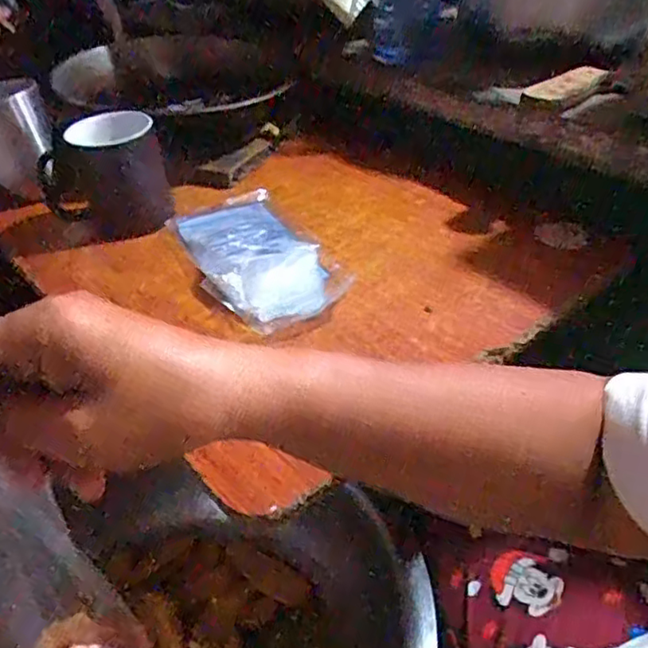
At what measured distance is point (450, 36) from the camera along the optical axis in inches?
28.54

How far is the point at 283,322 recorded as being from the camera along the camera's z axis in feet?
1.62

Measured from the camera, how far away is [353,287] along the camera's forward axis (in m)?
0.53

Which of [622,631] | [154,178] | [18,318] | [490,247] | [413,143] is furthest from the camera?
[413,143]

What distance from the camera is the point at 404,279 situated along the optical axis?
1.763 ft

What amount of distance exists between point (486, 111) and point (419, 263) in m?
0.17

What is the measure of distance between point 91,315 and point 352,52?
0.61 metres

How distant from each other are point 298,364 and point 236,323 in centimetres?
24.8

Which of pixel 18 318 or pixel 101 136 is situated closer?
pixel 18 318

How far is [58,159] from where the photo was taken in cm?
67.5

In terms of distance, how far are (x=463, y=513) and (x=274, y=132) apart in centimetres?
52.8

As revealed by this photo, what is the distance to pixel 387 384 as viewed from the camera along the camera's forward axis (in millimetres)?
284

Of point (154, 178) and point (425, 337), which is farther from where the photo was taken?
point (154, 178)

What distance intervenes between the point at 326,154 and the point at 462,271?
264mm

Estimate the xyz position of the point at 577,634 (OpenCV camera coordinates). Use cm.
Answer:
(18.8, 23.0, 46.3)

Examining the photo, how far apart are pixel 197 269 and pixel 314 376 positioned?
323 mm

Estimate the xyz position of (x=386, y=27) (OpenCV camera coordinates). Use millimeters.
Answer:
(70, -331, 697)

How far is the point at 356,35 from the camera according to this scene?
70.4 centimetres

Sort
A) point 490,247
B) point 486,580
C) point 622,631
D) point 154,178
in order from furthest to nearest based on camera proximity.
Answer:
point 154,178
point 490,247
point 486,580
point 622,631

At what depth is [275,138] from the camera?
2.391 feet

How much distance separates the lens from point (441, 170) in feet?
2.31

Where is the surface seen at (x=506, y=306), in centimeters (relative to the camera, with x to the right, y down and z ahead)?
(14.7, -1.4, 50.2)

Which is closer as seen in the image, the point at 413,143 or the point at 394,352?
the point at 394,352
